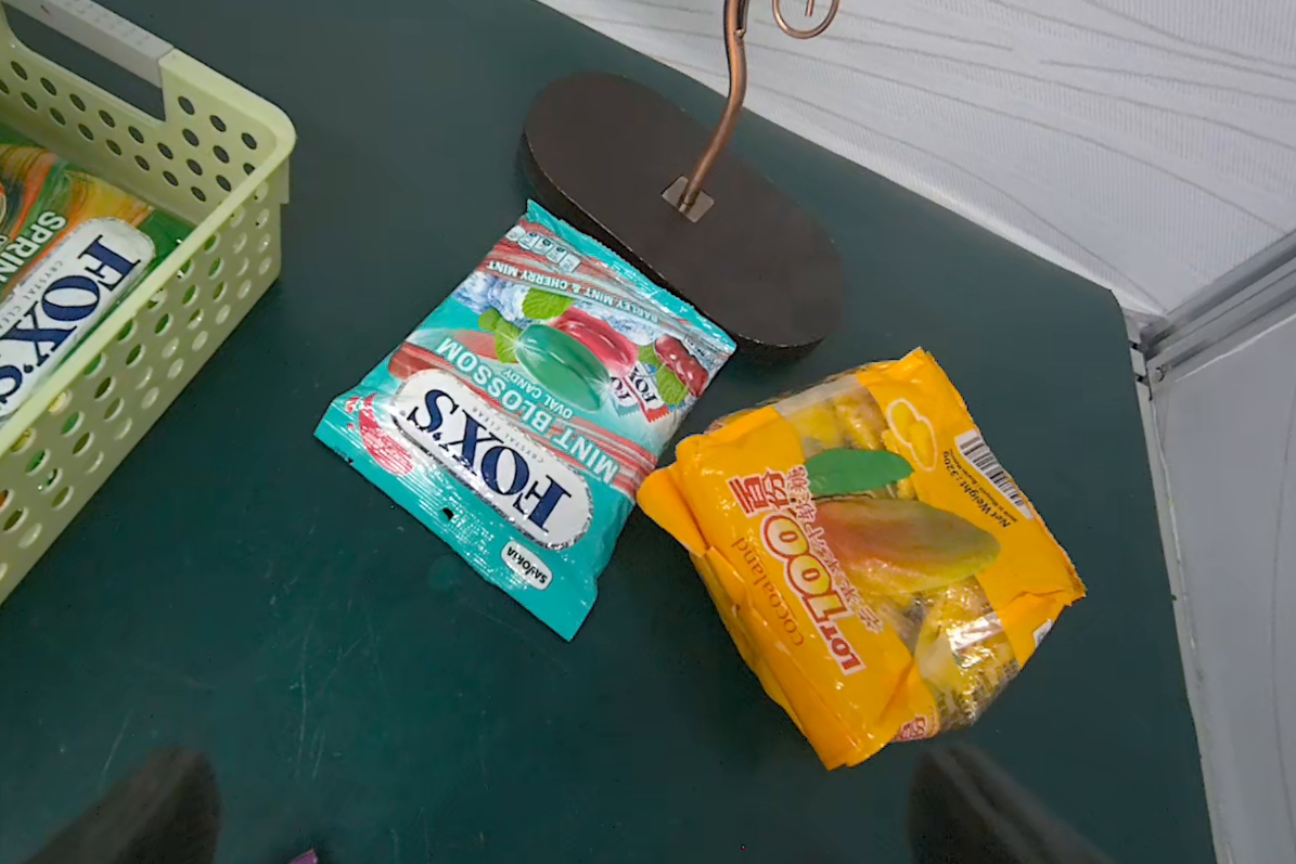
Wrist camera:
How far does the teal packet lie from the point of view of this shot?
13.2 inches
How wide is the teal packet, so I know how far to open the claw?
4.9 inches
